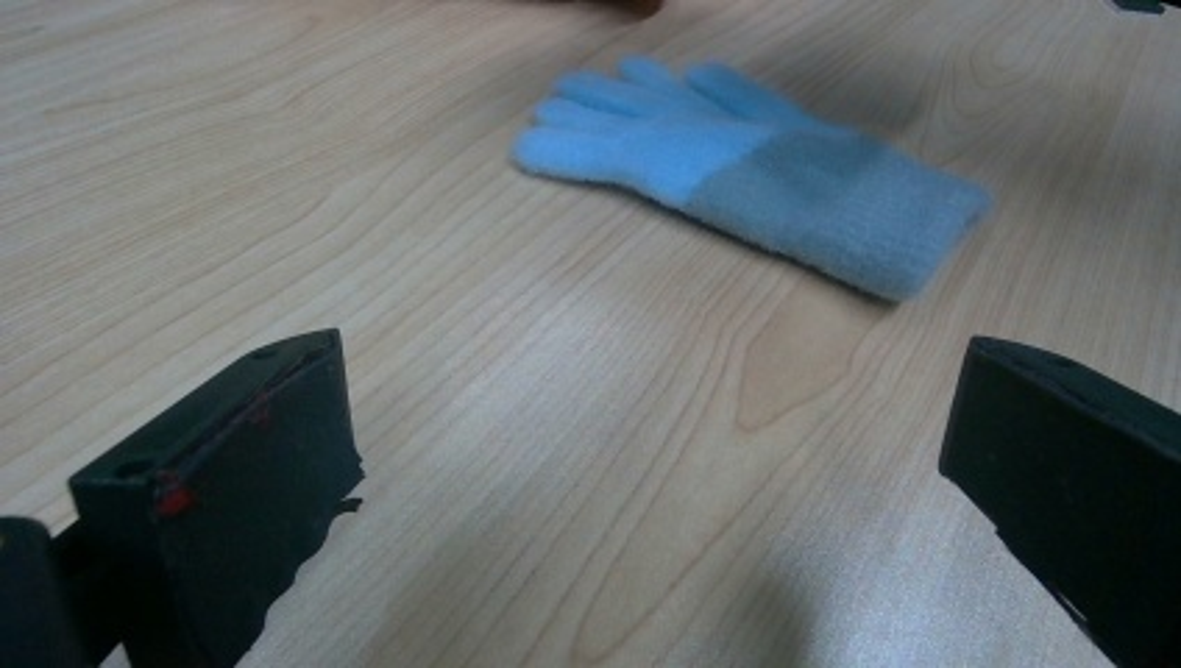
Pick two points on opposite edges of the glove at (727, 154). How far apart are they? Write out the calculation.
Real span ~ 12.8 cm
Edge pixels: (554, 93), (958, 237)
Span in pixels = sqrt((958 - 554)**2 + (237 - 93)**2) = 429 px
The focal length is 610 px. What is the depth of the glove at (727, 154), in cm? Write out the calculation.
Distance from the camera = focal length * real span / span in pixels = 610 * 12.8 / 429 = 18.2 cm
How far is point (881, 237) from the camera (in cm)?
15.0
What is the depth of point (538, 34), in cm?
23.8
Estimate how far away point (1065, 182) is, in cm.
19.9
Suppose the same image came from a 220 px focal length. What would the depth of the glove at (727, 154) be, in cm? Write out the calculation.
Distance from the camera = focal length * real span / span in pixels = 220 * 12.8 / 429 = 6.6 cm
